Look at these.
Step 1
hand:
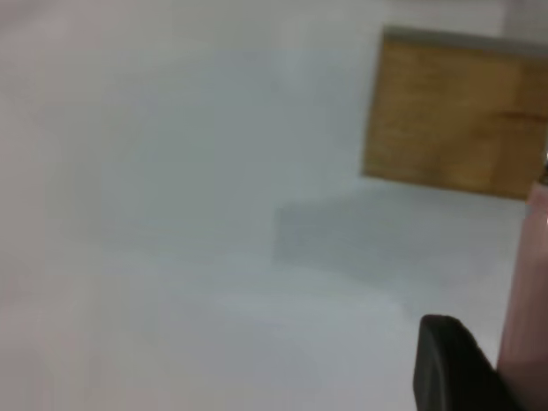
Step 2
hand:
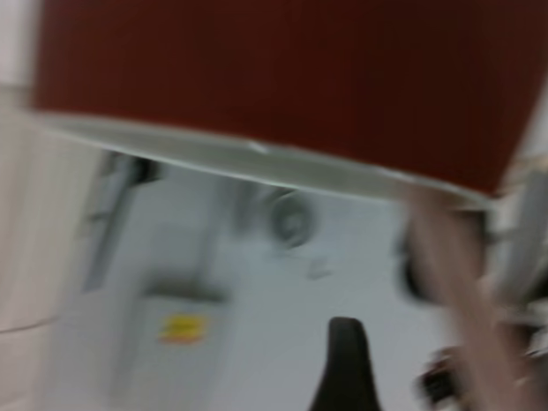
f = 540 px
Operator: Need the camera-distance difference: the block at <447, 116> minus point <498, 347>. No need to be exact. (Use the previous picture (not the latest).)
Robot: approx. -2 inches
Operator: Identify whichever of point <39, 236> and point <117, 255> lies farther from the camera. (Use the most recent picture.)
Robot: point <117, 255>
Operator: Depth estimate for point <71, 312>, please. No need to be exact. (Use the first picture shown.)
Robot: approx. 9 inches
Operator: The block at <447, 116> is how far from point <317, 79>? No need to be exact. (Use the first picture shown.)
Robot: approx. 2 inches
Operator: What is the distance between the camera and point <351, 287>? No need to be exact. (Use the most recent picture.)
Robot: approx. 70 inches
